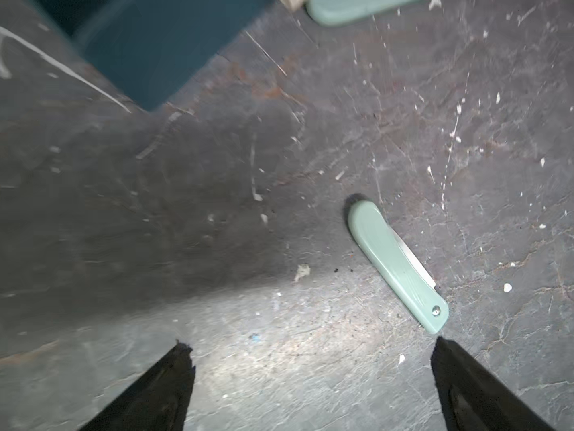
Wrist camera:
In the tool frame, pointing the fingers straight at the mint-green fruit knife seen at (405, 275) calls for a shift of 57 mm to the right and 24 mm down.
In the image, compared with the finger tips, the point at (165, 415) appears lower.
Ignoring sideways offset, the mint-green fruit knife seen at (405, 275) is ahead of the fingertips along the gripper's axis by 72 mm.
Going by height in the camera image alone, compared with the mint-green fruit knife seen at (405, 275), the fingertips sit lower.
